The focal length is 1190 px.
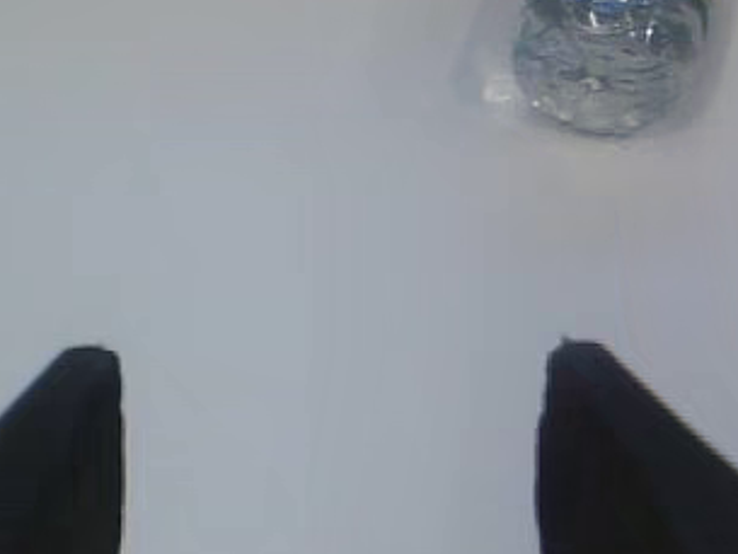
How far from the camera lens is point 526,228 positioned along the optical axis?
15.94 inches

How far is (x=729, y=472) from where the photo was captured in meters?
0.096

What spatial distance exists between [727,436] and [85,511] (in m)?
0.291

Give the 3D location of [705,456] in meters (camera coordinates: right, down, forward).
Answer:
(0.026, 0.014, 0.098)

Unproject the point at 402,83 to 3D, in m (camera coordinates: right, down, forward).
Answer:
(0.013, -0.072, 0.440)

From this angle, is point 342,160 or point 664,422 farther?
point 342,160

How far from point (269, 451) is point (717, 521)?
0.954ft

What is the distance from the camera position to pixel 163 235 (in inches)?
16.29

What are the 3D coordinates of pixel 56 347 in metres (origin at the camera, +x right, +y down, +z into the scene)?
(-0.103, 0.023, 0.395)

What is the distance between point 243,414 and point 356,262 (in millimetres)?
64

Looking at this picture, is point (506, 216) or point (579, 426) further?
point (506, 216)

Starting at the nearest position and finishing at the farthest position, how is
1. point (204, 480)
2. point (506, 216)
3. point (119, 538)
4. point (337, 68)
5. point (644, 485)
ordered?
1. point (644, 485)
2. point (119, 538)
3. point (204, 480)
4. point (506, 216)
5. point (337, 68)

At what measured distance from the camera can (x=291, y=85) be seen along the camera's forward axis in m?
0.443

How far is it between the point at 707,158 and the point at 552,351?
9.2 centimetres

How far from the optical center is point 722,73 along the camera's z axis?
1.415 feet

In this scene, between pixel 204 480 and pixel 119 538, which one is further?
pixel 204 480

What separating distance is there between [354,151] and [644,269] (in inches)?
4.24

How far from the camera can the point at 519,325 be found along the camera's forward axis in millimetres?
387

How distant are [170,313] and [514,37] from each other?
0.166m

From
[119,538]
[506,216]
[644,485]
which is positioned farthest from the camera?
[506,216]

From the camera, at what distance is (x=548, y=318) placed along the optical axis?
15.26 inches

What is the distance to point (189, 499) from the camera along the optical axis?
0.367 metres

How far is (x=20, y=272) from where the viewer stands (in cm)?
41.1
